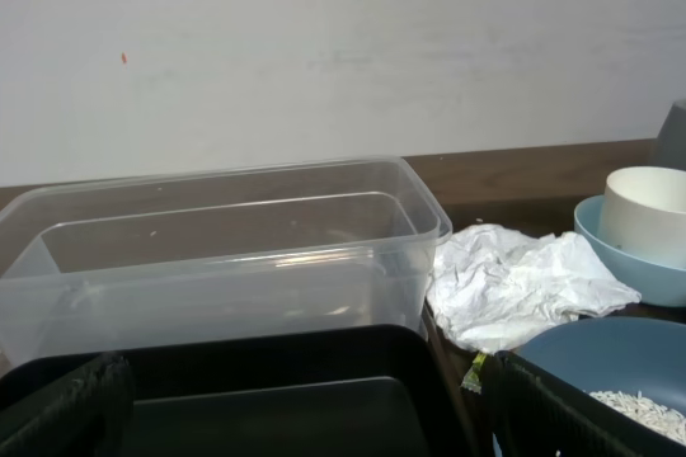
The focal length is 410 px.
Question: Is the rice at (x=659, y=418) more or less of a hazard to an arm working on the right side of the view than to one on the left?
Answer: more

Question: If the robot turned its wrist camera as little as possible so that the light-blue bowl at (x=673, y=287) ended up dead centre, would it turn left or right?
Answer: right

